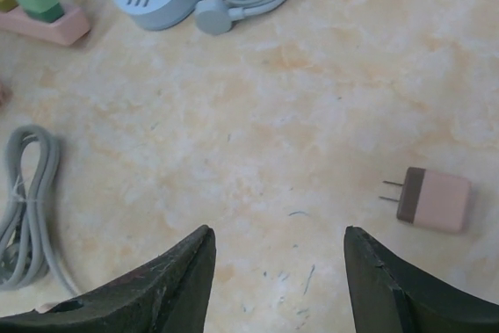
For an arm entering from the left edge of the camera's view, which of the pink power strip or the socket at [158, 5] is first in line?
[A] the socket [B] the pink power strip
Answer: [B] the pink power strip
If the pink power strip and the socket swapped places, would the pink power strip end up farther left in the picture?
[A] no [B] yes
Answer: [A] no
